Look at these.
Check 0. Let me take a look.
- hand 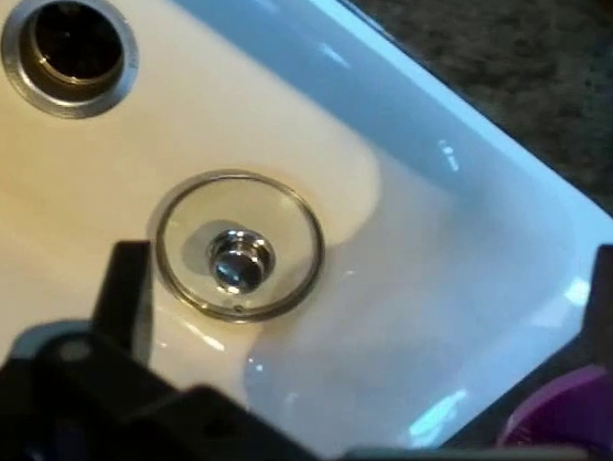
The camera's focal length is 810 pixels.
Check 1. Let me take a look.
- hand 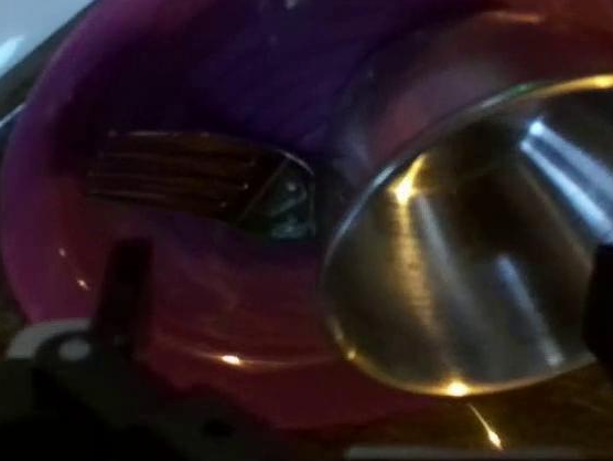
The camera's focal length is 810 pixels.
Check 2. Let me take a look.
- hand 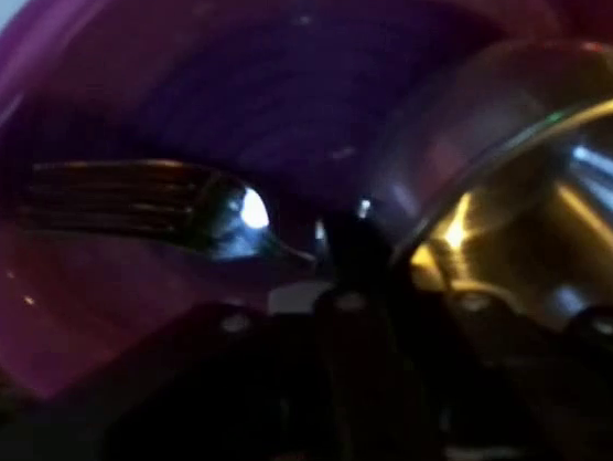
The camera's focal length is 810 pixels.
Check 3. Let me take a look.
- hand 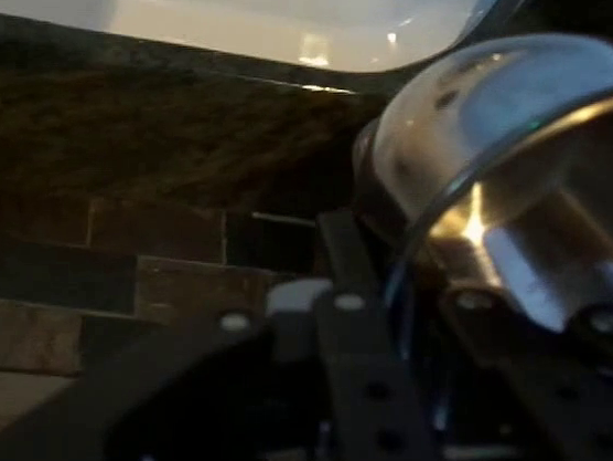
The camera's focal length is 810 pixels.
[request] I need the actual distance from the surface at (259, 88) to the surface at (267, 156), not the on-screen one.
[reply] 0.074 m
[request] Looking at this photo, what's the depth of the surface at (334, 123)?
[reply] 0.549 m
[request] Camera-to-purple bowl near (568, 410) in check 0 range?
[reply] 0.553 m
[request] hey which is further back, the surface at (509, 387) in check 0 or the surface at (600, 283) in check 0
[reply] the surface at (509, 387) in check 0
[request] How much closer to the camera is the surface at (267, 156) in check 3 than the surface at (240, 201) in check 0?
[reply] 0.154 m
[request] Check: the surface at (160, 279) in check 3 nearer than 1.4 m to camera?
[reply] yes
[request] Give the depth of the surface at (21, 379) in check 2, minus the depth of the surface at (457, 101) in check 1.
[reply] 0.056 m
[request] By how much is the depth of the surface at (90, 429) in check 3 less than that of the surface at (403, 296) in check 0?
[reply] 0.626 m
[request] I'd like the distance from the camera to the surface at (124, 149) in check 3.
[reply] 0.555 m
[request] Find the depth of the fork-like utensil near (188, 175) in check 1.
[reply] 0.207 m
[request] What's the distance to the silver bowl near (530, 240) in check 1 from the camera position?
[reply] 0.218 m
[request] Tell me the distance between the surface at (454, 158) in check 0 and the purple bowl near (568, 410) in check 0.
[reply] 0.207 m
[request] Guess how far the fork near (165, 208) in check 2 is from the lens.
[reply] 0.213 m
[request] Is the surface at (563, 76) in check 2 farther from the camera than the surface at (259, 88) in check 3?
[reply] no
